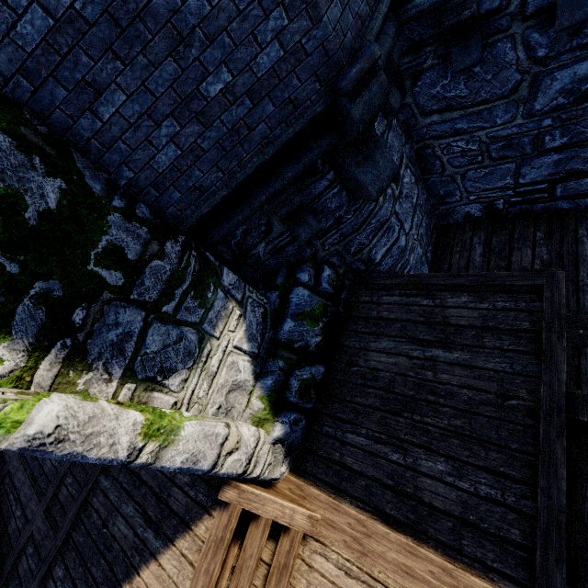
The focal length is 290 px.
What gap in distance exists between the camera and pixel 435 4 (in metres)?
3.19

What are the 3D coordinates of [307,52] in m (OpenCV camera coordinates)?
(0.10, -1.87, 2.28)

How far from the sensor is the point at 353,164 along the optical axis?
127 inches

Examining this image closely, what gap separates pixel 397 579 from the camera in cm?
254

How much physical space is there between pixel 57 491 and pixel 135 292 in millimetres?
6412

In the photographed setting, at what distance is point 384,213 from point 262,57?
9.03ft

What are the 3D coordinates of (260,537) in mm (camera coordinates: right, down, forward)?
(-345, 2509, 3023)

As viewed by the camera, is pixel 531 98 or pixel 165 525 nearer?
pixel 165 525

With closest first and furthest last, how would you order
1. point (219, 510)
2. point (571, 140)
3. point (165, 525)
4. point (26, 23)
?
point (26, 23) → point (219, 510) → point (165, 525) → point (571, 140)

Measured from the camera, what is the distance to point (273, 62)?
2252 mm

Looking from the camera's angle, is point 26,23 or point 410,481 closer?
point 26,23

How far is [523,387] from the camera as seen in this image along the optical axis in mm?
2752

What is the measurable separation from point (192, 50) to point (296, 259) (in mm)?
2554

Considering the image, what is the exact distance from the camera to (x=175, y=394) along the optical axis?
2.73 meters

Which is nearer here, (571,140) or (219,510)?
(219,510)

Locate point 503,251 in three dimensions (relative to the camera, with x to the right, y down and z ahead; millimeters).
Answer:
(3947, -803, 5527)

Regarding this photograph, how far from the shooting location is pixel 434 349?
336 centimetres

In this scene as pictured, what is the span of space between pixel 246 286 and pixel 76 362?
185cm

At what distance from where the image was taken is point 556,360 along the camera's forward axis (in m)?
2.69

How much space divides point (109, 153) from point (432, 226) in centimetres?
598

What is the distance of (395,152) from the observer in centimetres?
461

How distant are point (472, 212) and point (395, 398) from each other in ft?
15.1

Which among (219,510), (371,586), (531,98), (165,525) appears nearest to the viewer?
(371,586)
